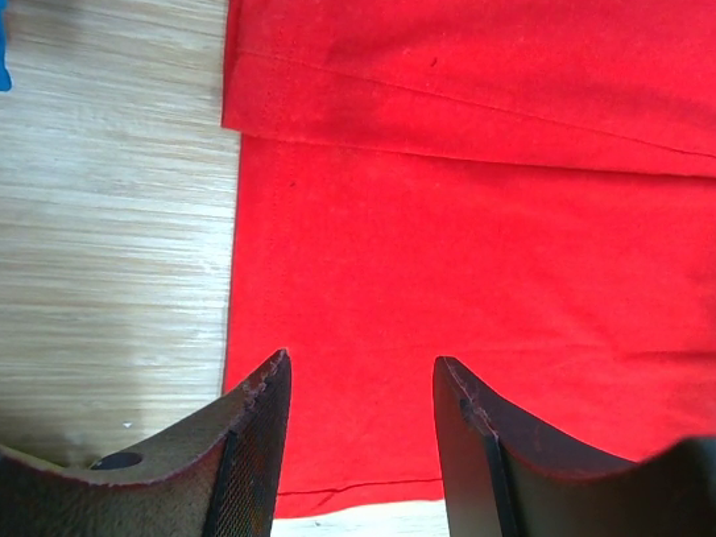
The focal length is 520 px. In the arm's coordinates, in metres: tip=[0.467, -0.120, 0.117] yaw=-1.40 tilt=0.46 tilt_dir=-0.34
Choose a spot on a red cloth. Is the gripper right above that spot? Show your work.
Red cloth: at (532, 178)
Spot straight below the gripper: (315, 239)
Error right in the picture ≈ 0.103 m
Error up in the picture ≈ 0.023 m
Picture right, in the arm's axes = (cos(yaw), sin(yaw)) = (cos(-1.40), sin(-1.40)) = (0.170, -0.985)
Picture up, in the arm's axes = (-sin(yaw), cos(yaw)) = (0.985, 0.170)
Move = error right * picture right + error up * picture up = 0.103 * (0.170, -0.985) + 0.023 * (0.985, 0.170) = (0.040, -0.098) m
Target = tip + move = (0.467, -0.120) + (0.040, -0.098) = (0.507, -0.218) m
Distance to move = sqrt(0.040^2 + (-0.098)^2) = 0.106 m
Lined up (within 0.02 m)? 0.106 >= 0.02, so no
